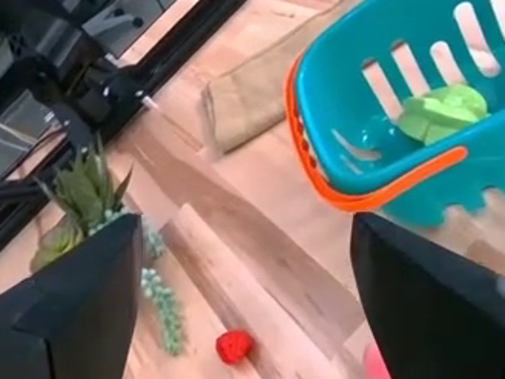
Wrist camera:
Given the gripper's current pointing direction, how far ahead of the fingertips is the small red berry at (235, 344)? Answer in a sentence.
Answer:
That'd be 7.5 inches.
Measure how far the small red berry at (235, 344) sits above or below the gripper's centerline in the wrist view. Tell me briefly.
Answer:
Roughly 8.0 inches down.
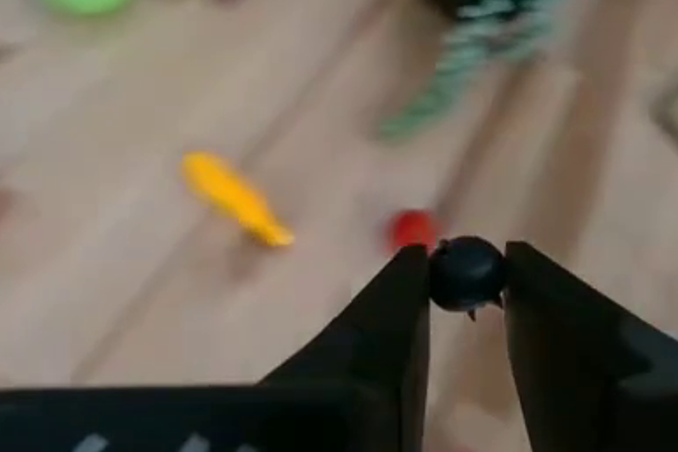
Measure how far the small dark ball at (468, 262) sits above or below the gripper's centerline in the wrist view. Tell me briefly.
Answer:
Roughly 0.2 inches up.
